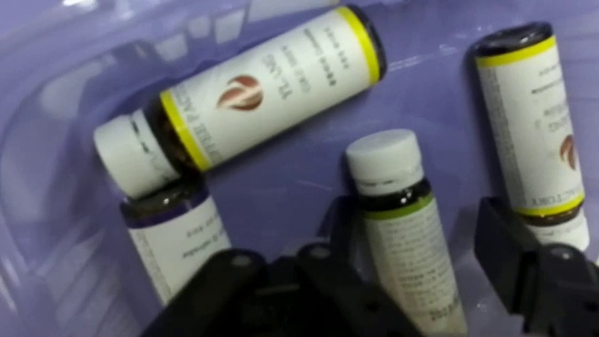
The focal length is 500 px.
I'd like the distance from the camera to the spot at (556, 215).
Roughly 6.5 inches.
How far does the camera sit from the spot at (245, 54)?
Roughly 5.5 inches.
Give me the range from the camera to the spot at (441, 123).
Roughly 6.8 inches.
